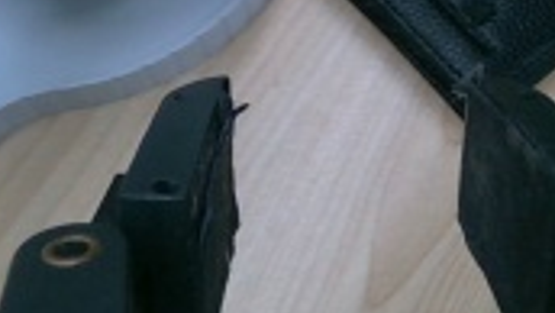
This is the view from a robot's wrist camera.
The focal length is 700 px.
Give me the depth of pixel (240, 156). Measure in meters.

0.226 meters

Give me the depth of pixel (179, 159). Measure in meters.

0.083 meters

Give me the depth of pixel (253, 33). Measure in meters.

0.240 meters

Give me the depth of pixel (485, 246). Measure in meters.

0.098 meters

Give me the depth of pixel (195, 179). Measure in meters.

0.081 meters

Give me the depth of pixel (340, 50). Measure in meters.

0.235 meters

